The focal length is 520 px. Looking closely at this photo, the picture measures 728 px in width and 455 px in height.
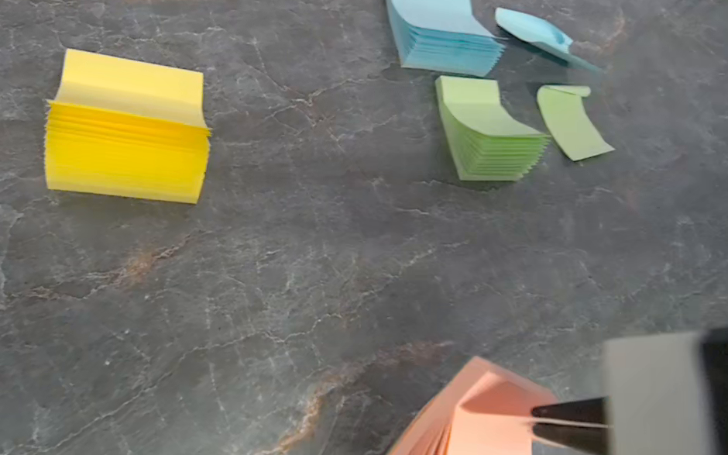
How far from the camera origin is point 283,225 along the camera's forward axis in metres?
0.297

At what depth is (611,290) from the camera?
39.9 centimetres

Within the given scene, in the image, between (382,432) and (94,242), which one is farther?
(382,432)

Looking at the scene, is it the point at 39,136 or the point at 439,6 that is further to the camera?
the point at 439,6

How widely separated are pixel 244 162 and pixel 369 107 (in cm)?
10.3

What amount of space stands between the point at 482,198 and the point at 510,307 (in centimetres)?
7.1

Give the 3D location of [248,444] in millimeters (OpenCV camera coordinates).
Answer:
(-56, 96, 247)

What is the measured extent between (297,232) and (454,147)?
138 mm

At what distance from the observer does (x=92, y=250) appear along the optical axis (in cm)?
24.3

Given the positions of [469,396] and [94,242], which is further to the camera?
[94,242]

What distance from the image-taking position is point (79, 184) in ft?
0.797

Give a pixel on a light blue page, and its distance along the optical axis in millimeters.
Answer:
(537, 33), 466 millimeters

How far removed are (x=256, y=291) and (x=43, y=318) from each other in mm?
104

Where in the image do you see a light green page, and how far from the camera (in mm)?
(574,122), 453 mm

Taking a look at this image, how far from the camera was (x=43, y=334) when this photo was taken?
22.1 centimetres

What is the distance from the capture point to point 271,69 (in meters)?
0.334

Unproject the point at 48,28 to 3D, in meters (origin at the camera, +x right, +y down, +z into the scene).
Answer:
(-0.181, -0.107, 0.273)

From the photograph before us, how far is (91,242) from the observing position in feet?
0.801

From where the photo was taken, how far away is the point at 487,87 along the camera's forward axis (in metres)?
0.406
